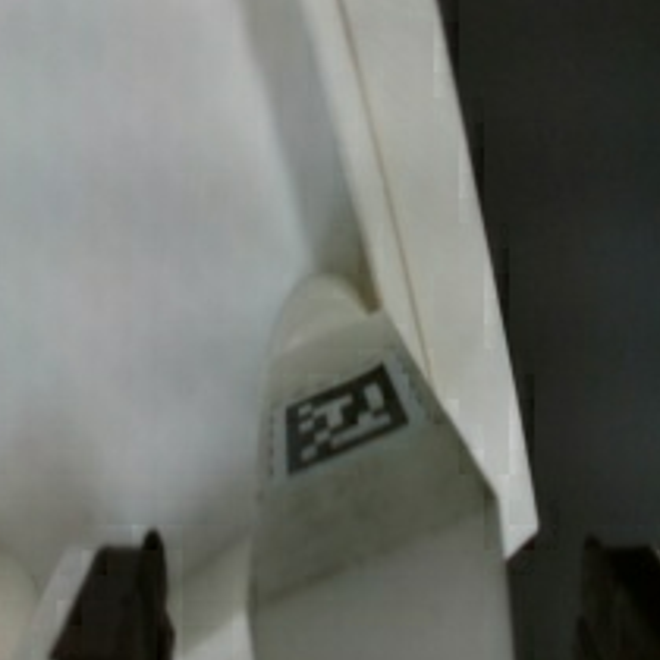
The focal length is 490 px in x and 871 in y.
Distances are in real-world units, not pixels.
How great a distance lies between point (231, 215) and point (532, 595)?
131 millimetres

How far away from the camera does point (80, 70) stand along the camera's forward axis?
0.133 meters

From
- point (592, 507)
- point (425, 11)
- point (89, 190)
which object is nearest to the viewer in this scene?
point (425, 11)

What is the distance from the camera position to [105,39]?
0.132 m

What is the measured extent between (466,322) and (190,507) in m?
0.090

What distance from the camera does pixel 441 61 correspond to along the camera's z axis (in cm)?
11.9

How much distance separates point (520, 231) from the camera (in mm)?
158

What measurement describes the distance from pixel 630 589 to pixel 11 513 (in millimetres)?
161

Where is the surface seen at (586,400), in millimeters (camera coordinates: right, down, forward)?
(88, 14, 171)

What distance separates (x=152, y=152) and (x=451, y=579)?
0.354 ft

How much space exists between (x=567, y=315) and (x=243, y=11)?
116 millimetres

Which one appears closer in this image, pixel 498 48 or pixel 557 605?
pixel 498 48

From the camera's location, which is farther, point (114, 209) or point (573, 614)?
point (573, 614)

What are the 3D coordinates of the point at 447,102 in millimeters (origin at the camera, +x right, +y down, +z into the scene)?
(29, -31, 120)

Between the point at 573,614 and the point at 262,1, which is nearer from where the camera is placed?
the point at 262,1

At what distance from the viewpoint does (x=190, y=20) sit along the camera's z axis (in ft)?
0.439

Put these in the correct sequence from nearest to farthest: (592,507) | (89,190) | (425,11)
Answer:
(425,11)
(89,190)
(592,507)

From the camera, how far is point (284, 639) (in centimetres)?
6.6

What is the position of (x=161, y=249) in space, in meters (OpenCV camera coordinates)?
(-0.048, -0.013, 0.143)

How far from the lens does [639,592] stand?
0.237 feet

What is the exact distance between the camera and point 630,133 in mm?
157

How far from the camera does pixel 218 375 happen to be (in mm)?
151
